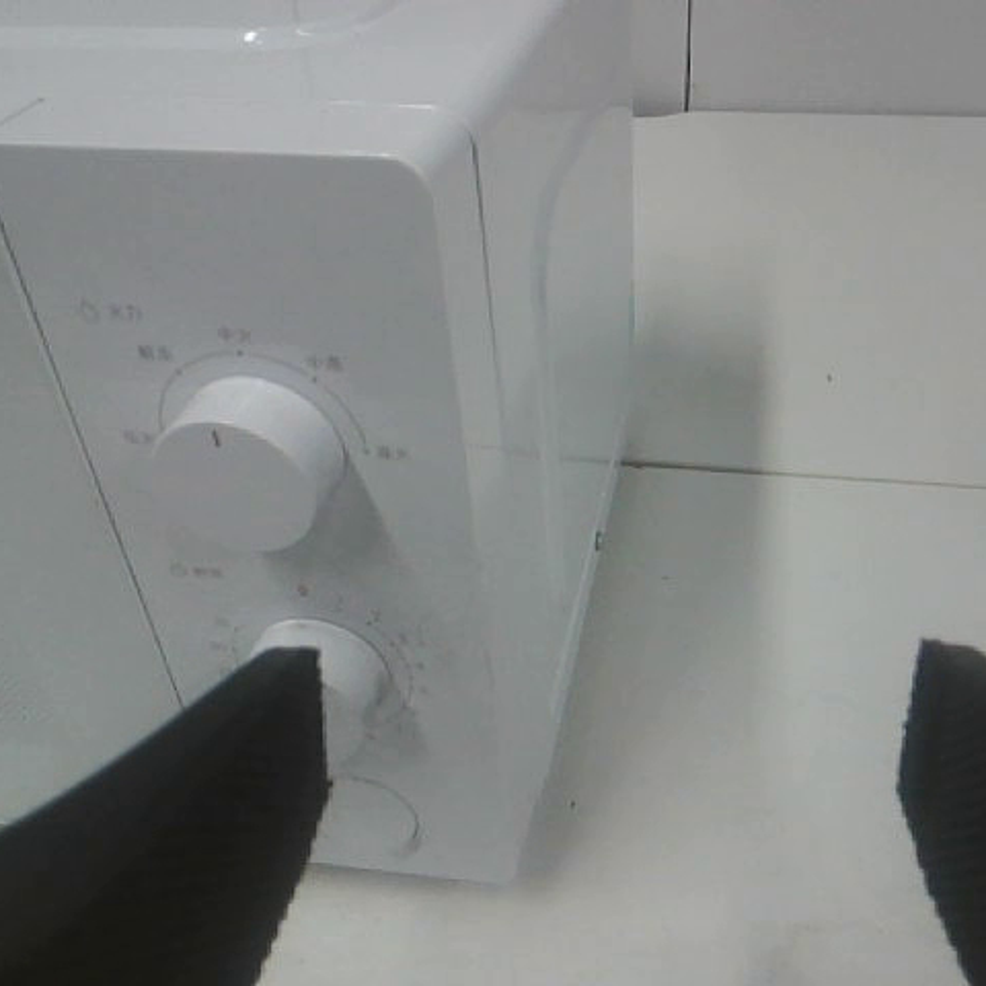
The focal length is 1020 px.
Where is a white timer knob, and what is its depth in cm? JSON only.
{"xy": [249, 461], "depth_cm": 21.9}
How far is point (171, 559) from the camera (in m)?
0.262
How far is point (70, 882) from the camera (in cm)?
7.1
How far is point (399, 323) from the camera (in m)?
0.213
